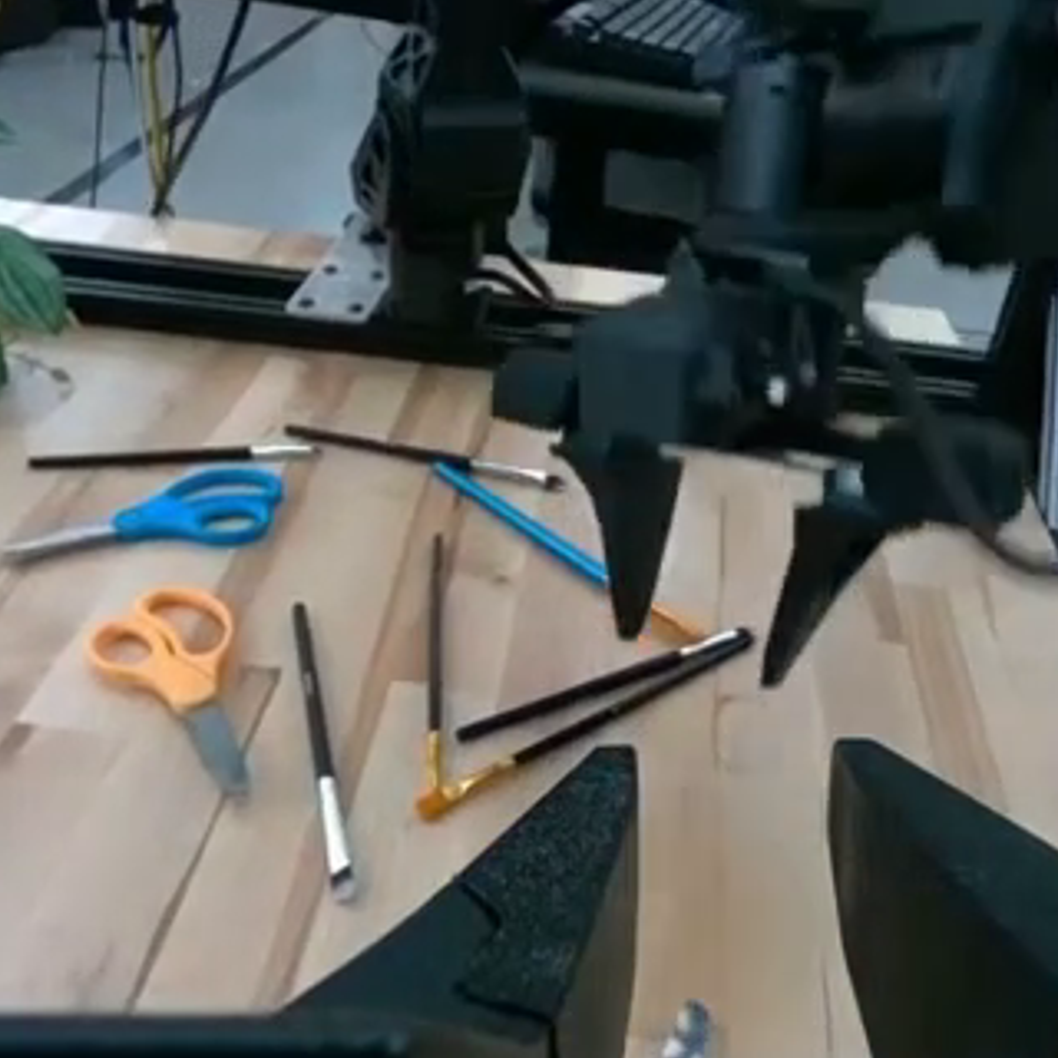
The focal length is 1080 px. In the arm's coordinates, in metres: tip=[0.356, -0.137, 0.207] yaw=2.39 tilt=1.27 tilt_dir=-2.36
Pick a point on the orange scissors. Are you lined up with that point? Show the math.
Orange scissors: at (173, 672)
Where the gripper would land, going straight down: below the picture
Offset right in the picture ≈ -0.164 m
Offset up in the picture ≈ 0.235 m
Picture right, in the arm's axes = (cos(yaw), sin(yaw)) = (cos(2.39), sin(2.39)) = (-0.731, 0.683)
Picture up, in the arm's axes = (-sin(yaw), cos(yaw)) = (-0.683, -0.731)
Move = offset right × picture right + offset up × picture up = -0.164 × (-0.731, 0.683) + 0.235 × (-0.683, -0.731) = (-0.041, -0.284) m
Target = tip + move = (0.356, -0.137) + (-0.041, -0.284) = (0.315, -0.421) m
Length of the move = √((-0.041)² + (-0.284)²) = 0.287 m
Lined up (within 0.02 m)? 0.287 ≥ 0.02, so no
